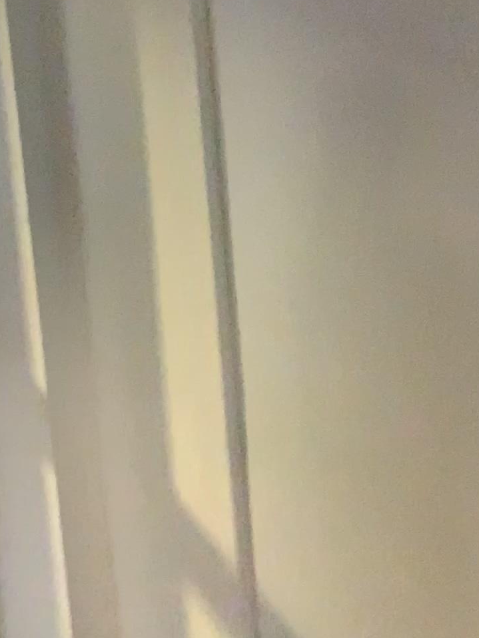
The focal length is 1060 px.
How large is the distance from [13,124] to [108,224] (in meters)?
0.33

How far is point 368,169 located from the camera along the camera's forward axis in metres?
2.32

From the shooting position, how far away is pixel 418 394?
2.41 m

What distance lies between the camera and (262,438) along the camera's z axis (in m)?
2.56

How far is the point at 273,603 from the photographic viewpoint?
2654mm

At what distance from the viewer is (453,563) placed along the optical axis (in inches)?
97.5

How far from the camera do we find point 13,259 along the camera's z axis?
2489mm

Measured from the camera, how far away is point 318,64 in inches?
90.3

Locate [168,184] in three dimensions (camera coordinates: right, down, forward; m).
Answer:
(-0.17, -0.31, 2.45)

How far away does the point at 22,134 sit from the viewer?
8.11 ft

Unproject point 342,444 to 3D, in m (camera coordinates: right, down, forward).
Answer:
(0.23, 0.28, 2.49)

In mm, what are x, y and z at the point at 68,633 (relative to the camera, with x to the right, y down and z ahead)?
(-426, 775, 2693)

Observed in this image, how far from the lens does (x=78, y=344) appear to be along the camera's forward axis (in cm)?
259
